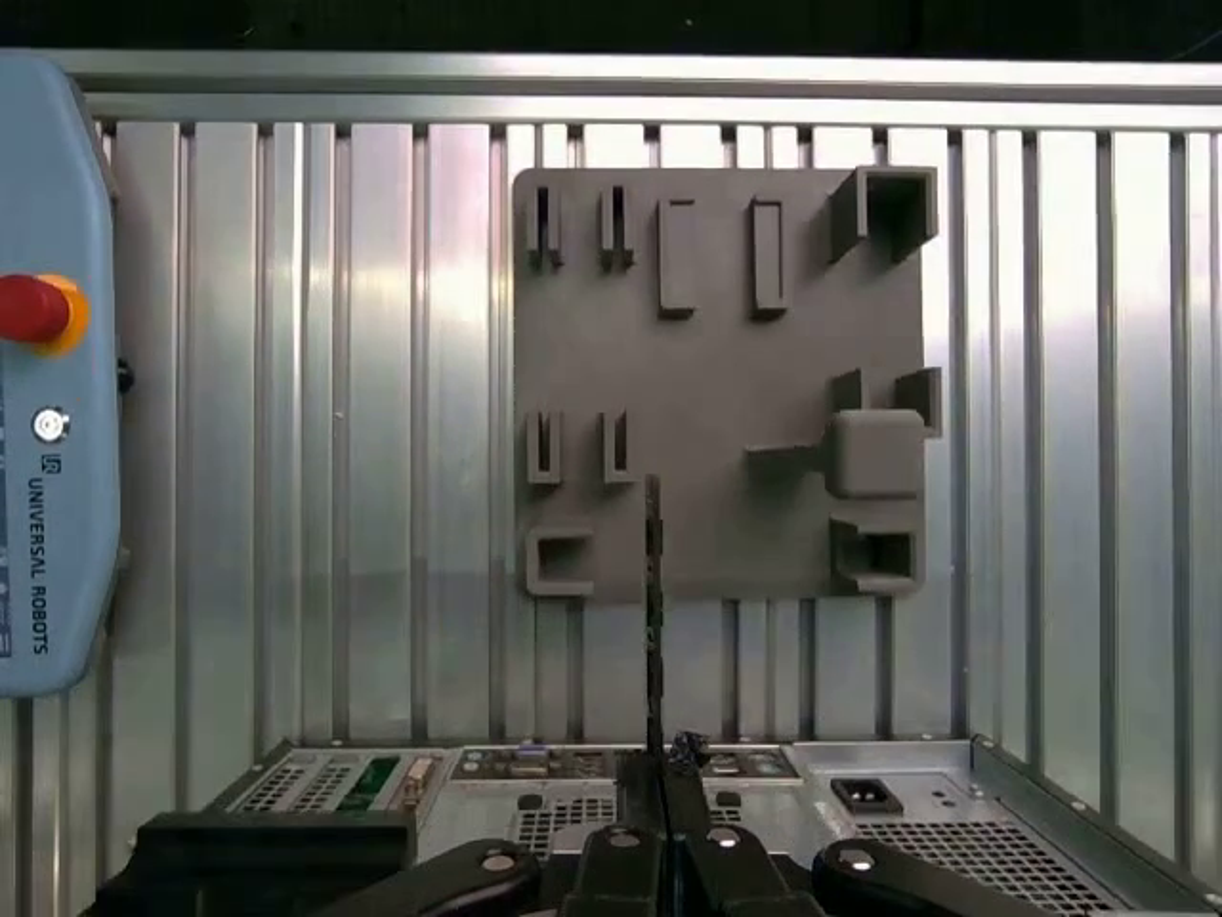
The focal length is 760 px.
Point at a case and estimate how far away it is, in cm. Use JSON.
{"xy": [898, 805], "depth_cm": 33.6}
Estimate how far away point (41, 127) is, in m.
0.34
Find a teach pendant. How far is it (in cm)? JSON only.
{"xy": [48, 383], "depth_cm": 33.7}
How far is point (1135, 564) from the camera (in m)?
0.39
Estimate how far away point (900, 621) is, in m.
0.39
